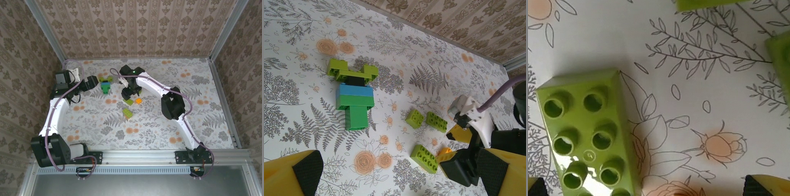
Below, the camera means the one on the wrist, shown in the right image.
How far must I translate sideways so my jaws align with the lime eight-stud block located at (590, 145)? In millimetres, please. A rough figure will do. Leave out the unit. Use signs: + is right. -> -22
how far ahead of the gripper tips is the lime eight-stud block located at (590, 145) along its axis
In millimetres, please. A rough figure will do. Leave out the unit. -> 29
